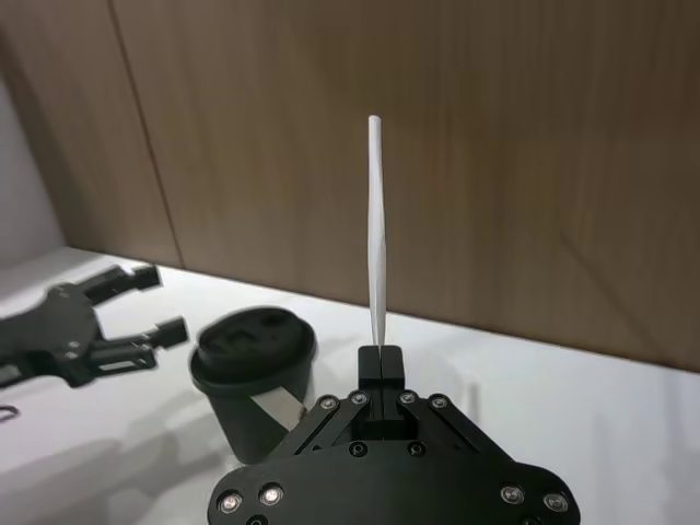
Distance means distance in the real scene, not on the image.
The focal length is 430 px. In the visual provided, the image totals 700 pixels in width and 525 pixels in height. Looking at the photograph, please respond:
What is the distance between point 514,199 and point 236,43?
12.44 inches

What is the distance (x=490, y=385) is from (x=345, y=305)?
21.1 centimetres

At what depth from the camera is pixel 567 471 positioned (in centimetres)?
32.2

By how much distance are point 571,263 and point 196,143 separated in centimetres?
45.0

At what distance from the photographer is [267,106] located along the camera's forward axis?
17.99 inches

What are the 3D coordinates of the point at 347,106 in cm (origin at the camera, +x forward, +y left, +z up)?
(41.3, 0.5, 15.0)

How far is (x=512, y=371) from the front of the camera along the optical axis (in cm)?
41.4

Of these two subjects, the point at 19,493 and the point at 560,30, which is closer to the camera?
the point at 560,30

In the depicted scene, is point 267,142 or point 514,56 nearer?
point 514,56

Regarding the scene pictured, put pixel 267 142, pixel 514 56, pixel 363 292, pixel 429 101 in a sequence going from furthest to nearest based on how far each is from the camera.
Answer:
pixel 363 292 → pixel 267 142 → pixel 429 101 → pixel 514 56

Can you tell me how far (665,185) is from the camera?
1.065ft

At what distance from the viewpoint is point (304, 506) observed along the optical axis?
10.1cm

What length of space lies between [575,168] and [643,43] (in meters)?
0.095

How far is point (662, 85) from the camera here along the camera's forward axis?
0.295 meters

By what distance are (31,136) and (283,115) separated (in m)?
0.551

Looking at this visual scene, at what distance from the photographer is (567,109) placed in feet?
1.080

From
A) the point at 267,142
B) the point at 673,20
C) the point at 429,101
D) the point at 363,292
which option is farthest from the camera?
the point at 363,292

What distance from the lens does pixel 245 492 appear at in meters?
0.105

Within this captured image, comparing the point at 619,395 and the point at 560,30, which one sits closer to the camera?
the point at 560,30

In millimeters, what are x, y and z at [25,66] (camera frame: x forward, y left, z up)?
(636, 487, 293)

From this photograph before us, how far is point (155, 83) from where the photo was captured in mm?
520

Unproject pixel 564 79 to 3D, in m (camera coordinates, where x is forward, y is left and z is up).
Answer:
(0.320, -0.160, 0.138)

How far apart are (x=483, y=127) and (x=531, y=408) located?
248 millimetres
